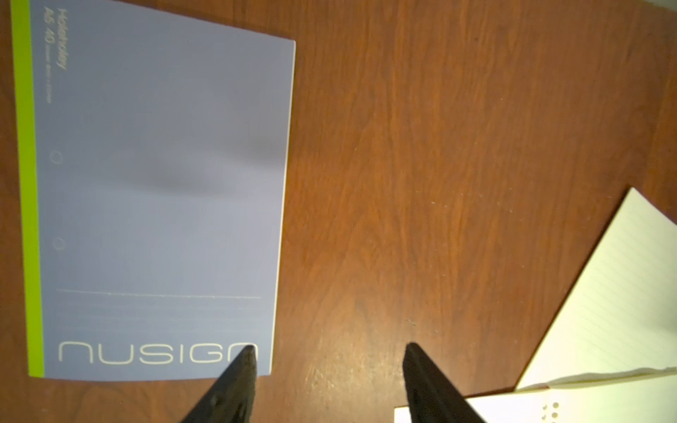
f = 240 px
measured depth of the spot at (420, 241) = 18.9 cm
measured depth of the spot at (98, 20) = 14.2 cm
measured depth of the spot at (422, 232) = 18.8 cm
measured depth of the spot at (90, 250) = 15.5 cm
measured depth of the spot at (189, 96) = 15.3 cm
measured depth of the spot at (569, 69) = 19.1 cm
